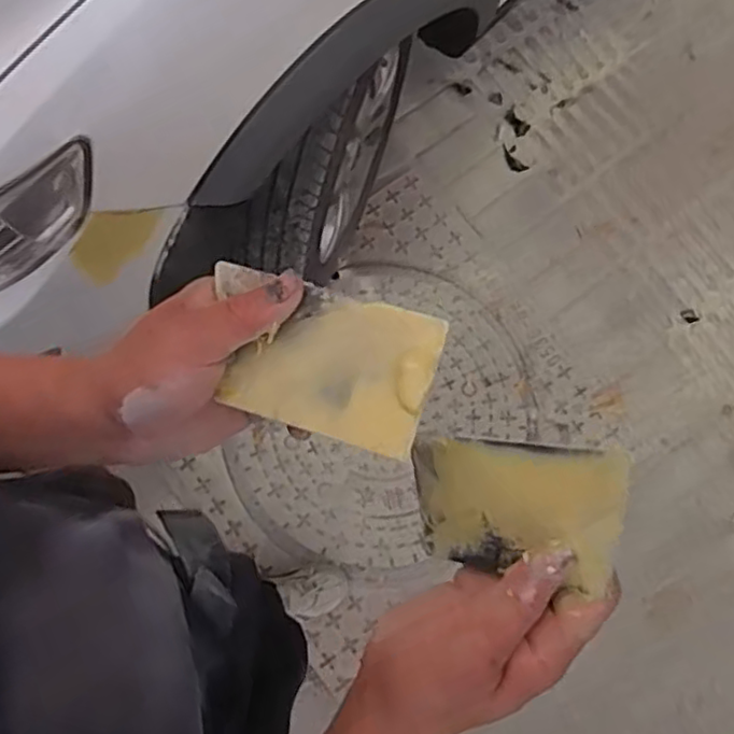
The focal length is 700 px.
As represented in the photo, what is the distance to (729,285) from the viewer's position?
5.282ft

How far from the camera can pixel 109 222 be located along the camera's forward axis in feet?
2.889

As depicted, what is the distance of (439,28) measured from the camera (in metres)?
1.304

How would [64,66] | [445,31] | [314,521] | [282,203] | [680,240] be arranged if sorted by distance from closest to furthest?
1. [64,66]
2. [282,203]
3. [445,31]
4. [314,521]
5. [680,240]

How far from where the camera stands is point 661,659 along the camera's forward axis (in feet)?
4.732

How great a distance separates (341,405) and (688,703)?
1.385 metres

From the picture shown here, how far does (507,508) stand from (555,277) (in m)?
1.324

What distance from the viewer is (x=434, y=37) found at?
1322 millimetres

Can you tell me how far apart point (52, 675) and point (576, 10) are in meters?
1.873

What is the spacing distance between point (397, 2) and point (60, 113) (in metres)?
0.437

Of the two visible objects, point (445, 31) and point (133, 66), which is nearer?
point (133, 66)

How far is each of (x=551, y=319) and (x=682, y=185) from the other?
0.462 meters

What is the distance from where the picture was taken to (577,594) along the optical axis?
0.344 m

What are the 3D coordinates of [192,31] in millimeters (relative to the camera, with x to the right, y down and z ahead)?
(-193, -370, 777)

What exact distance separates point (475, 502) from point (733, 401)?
1.409 metres

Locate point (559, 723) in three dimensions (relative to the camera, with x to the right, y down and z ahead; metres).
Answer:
(0.390, 0.724, 1.430)

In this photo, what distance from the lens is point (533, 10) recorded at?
5.660ft

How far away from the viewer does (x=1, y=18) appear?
72.9cm

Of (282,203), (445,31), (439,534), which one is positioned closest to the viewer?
(439,534)

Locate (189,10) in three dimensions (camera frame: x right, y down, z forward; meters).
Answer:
(-0.191, -0.386, 0.762)

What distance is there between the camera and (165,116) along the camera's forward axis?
82.2cm
